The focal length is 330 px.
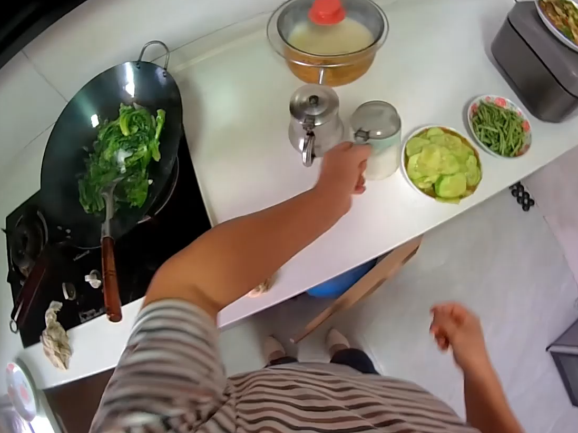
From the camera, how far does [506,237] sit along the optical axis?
132.4 cm

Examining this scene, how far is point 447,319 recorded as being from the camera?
0.44m

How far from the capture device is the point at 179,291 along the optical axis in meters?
0.32

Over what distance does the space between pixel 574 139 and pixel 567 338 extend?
3.782 ft

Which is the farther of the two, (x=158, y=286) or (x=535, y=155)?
(x=535, y=155)

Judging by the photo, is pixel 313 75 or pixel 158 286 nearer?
pixel 158 286

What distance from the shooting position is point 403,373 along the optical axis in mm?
1236

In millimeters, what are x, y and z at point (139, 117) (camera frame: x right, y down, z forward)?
(-332, -200, 622)

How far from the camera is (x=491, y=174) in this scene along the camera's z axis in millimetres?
573

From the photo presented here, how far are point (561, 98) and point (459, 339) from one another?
2.015 feet

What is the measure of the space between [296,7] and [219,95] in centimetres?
28.6

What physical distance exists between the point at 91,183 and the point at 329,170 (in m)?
0.56

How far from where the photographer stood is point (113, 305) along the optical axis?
1.307ft

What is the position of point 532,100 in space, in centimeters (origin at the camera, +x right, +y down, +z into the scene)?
(60.3, -29.6, 60.9)

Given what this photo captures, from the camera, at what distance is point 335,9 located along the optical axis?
568mm

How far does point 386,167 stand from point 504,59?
52.9 centimetres

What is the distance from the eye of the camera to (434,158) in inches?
22.25

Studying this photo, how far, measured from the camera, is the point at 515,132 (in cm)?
58.9

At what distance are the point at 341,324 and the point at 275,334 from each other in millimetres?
295

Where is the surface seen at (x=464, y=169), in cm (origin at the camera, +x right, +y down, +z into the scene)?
(34.1, -9.1, 56.4)
